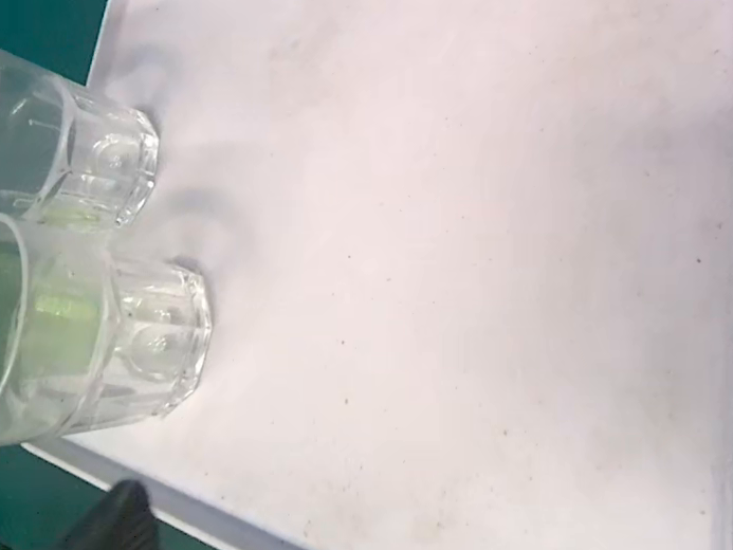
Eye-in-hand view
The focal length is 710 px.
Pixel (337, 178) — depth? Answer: approx. 31.0 centimetres
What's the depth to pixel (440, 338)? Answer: approx. 26.6 centimetres
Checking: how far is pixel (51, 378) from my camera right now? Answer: approx. 29.5 centimetres
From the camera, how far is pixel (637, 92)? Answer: approx. 22.3 centimetres
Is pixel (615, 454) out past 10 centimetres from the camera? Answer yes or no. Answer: yes
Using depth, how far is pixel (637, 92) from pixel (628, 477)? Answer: approx. 11.1 centimetres
